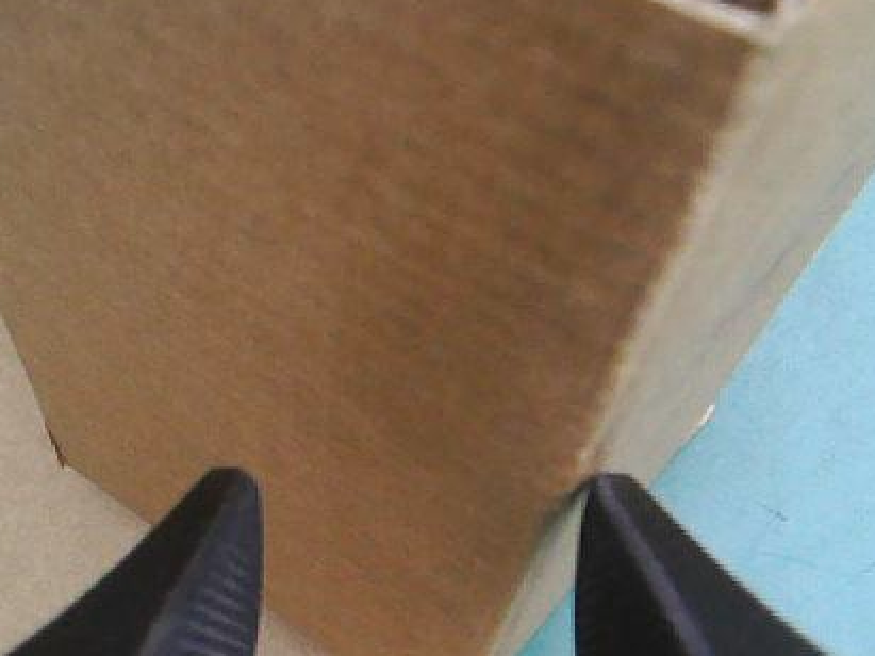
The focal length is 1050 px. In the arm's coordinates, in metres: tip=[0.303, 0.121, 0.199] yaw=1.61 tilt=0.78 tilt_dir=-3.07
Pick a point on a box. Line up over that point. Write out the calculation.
Box: at (362, 190)
Spot straight below the gripper: (421, 589)
Gap right in the picture ≈ -0.005 m
Gap up in the picture ≈ 0.027 m
Picture right, in the arm's axes = (cos(yaw), sin(yaw)) = (cos(1.61), sin(1.61)) = (-0.039, 0.999)
Picture up, in the arm's axes = (-sin(yaw), cos(yaw)) = (-0.999, -0.039)
Move = gap right · picture right + gap up · picture up = -0.005 · (-0.039, 0.999) + 0.027 · (-0.999, -0.039) = (-0.027, -0.006) m
New position = tip + move = (0.303, 0.121) + (-0.027, -0.006) = (0.276, 0.115) m
Length of the move = √((-0.027)² + (-0.006)²) = 0.028 m
Lined up already (within 0.02 m)? 0.028 ≥ 0.02, so no
